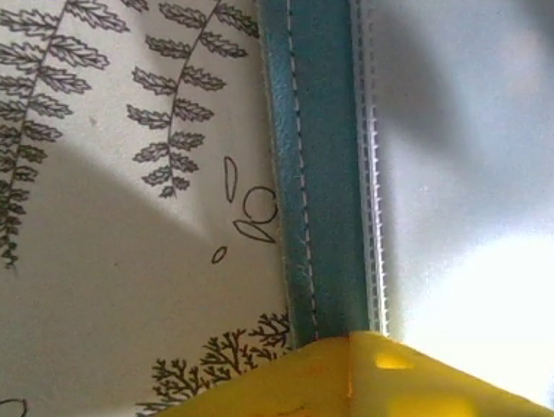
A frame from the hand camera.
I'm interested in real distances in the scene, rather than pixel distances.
how far is it the point at (312,147) to the point at (430,2)
Reply in plain English.
3.1 centimetres

Tell me the distance from the camera to the point at (430,2). Reply in plain English.
8.7 centimetres, roughly.

how far away is the point at (86,92) from the camera in this shot
Reply in plain English.
About 8.0 centimetres.

What's the range from the camera to the point at (167,201)? Reply in plain English.
Estimated at 8.6 centimetres.

From this vantage point, how far off is the point at (296,3)? Reply in plain English.
About 8.4 centimetres from the camera.

Give the depth of the point at (5,64) relative to the camera. Reply in plain English.
That's 7.6 centimetres.

